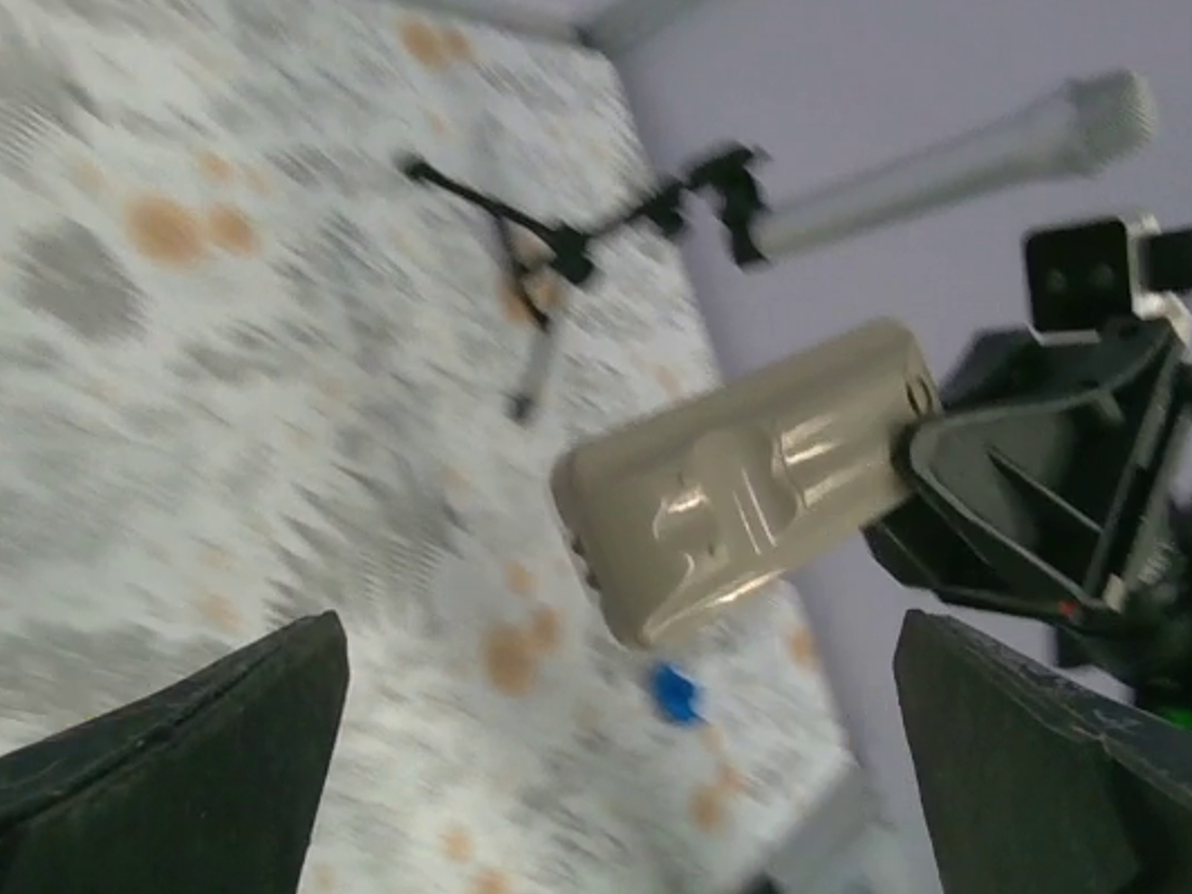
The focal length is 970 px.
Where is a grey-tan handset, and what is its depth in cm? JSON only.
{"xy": [709, 498], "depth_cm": 22.1}
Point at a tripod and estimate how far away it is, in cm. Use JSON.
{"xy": [722, 173], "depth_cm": 58.8}
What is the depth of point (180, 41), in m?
0.545
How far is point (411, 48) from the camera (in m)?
0.695
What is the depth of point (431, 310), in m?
0.644
